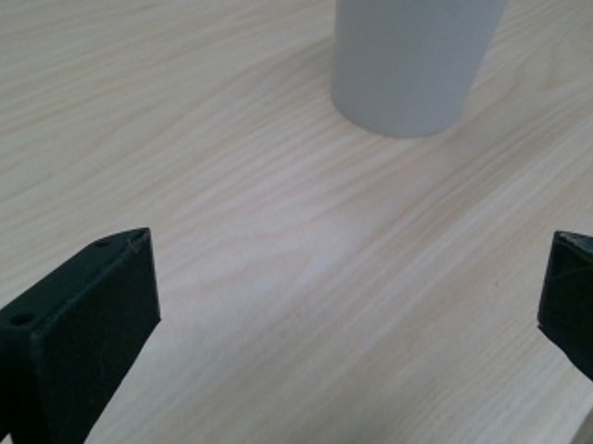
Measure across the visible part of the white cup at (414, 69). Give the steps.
Real span ~ 7.6 cm
Edge pixels: (334, 69), (478, 69)
Span in pixels = 478 - 334 = 144 px
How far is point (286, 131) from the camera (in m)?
0.232
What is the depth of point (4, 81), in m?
0.254
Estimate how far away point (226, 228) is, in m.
0.193
